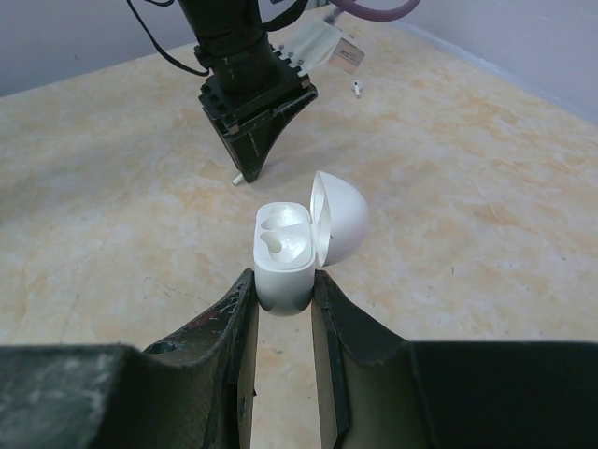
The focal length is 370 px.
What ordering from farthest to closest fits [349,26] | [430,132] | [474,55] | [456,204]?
[349,26]
[474,55]
[430,132]
[456,204]

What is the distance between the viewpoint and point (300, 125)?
48.0cm

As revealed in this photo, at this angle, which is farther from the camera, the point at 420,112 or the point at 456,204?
the point at 420,112

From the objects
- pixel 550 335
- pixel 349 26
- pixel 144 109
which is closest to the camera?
pixel 550 335

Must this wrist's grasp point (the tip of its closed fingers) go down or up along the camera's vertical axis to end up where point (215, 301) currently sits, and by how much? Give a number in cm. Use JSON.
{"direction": "down", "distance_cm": 4.4}

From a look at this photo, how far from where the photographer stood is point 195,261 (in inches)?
13.48

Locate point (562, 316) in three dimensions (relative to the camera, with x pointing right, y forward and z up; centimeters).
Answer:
(22.3, 30.5, -7.5)

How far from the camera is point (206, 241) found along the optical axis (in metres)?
0.357

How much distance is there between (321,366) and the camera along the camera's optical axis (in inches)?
3.97

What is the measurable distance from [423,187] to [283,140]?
0.179 m

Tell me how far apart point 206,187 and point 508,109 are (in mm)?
422

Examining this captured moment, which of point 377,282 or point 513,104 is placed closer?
point 377,282

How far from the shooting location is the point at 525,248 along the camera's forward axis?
0.351 meters

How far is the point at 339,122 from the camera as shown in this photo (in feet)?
1.591

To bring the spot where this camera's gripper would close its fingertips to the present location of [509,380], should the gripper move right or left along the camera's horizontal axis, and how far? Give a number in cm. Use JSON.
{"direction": "right", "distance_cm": 2.2}

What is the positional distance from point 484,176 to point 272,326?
0.297m

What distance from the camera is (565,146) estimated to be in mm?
452

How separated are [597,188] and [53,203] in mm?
599

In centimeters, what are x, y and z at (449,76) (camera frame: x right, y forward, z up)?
(23.5, 56.4, 23.5)

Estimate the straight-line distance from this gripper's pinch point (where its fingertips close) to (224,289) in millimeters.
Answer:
188

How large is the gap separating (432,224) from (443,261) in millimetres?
46

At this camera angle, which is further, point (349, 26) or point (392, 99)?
point (349, 26)

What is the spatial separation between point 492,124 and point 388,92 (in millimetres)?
150

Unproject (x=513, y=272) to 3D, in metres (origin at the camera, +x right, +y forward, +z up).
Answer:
(0.197, 0.333, -0.041)

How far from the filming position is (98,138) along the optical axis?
46.3 centimetres

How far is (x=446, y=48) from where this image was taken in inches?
24.57

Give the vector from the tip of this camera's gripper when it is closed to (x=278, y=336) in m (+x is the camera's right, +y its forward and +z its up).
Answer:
(-0.012, 0.147, -0.068)
